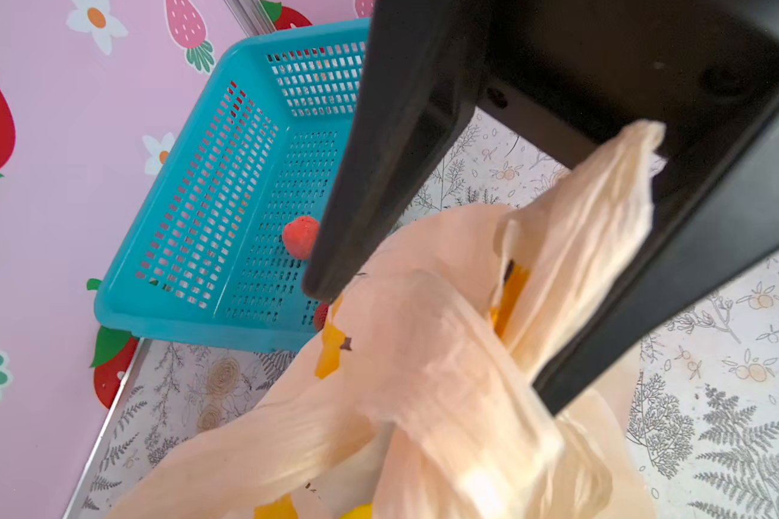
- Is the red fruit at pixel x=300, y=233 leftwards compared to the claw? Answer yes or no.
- yes
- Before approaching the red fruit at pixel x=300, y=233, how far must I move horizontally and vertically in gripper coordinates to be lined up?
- left 13.5 centimeters / down 6.8 centimeters
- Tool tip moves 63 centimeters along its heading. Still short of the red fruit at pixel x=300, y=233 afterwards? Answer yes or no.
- no
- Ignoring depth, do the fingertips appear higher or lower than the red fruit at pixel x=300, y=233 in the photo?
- lower
